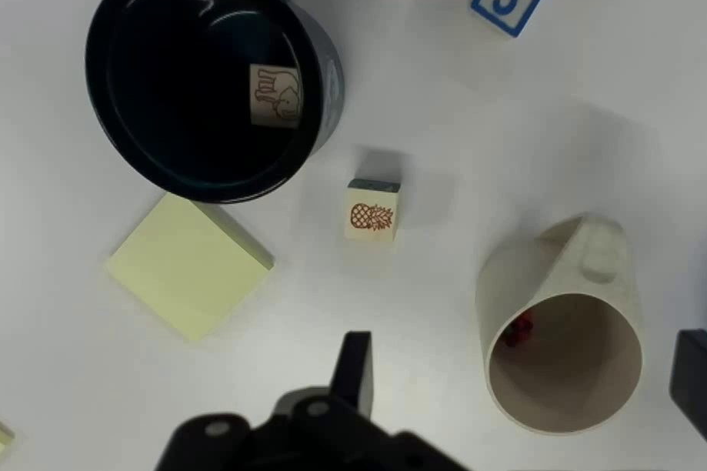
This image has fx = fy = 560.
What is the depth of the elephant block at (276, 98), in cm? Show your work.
Actual size ≈ 3.2 cm
Endpoints: (276, 66), (276, 127)
Size in pixels = 127 - 66 = 61 px
Depth = focal length × actual size / size in pixels = 560 × 3.2 / 61 = 29.4 cm
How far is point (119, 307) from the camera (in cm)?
39.5
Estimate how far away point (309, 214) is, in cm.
36.4
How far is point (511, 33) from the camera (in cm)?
29.3
